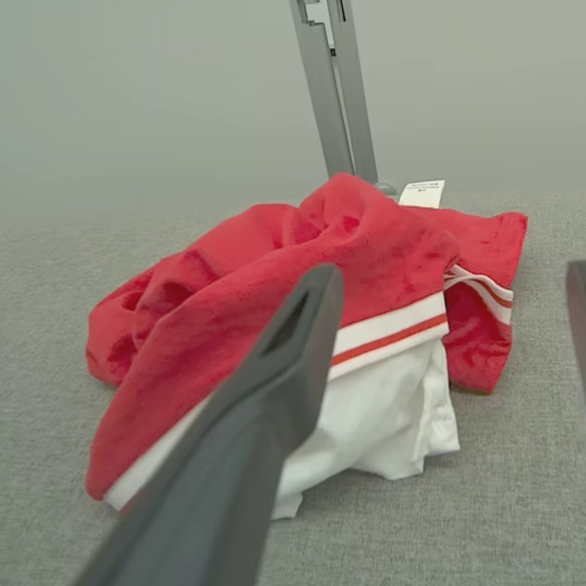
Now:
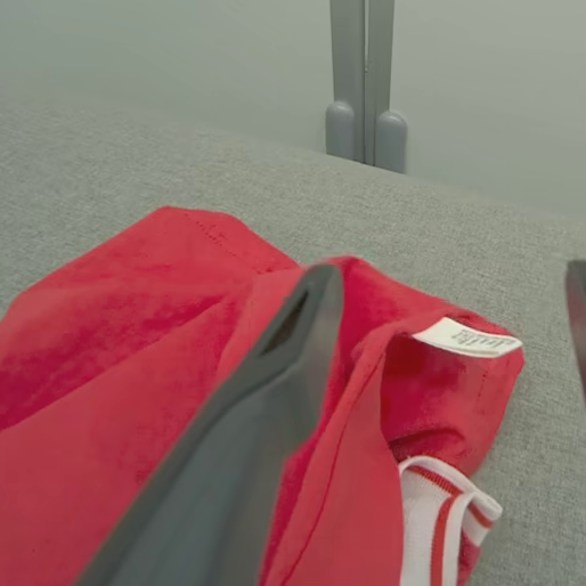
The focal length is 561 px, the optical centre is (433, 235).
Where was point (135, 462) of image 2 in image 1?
hidden
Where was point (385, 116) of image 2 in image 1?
[376, 185]
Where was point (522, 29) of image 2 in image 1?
[468, 84]
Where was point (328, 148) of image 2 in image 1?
hidden
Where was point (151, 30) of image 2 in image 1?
[164, 166]
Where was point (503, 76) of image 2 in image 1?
[463, 126]
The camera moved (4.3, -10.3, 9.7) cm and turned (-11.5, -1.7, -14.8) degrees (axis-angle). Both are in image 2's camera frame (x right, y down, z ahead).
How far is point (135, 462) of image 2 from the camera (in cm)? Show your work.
Same point in image 1: hidden, so can't triangulate
Depth ~ 17.5 cm
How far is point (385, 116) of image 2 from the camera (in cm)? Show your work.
Same point in image 1: (376, 185)
Lens distortion: small
Corrected for the turn = (376, 185) rotated by (11.5, 1.7, 14.8) degrees = (421, 58)
Disparity in y = 58 - 116 = -58 px
Pixels from centre = 58 - 235 = -177 px
Depth = (focal length * move down - pixels from centre * move ahead) / disparity = (561 * (-10.3) - (-177) * 9.7) / (-58) = (-5778.3 - (-1716.9)) / (-58) = -4061.4 / (-58) = 70.0 cm
